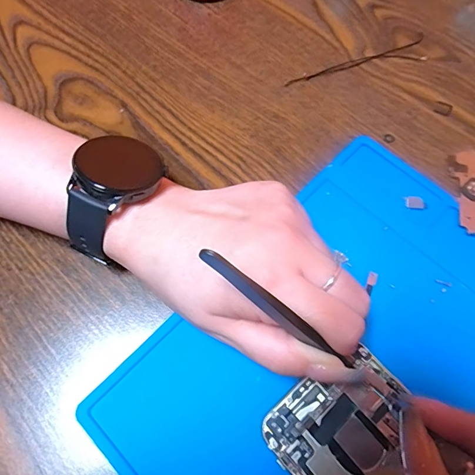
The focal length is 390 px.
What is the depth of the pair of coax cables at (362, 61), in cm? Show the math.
Opposite edges: (284, 86), (423, 39)
Actual size ~ 10.3 cm
Size in pixels = sqrt((423 - 284)**2 + (86 - 39)**2) = 147 px
Distance from the camera = focal length * actual size / size in pixels = 390 * 10.3 / 147 = 27.3 cm
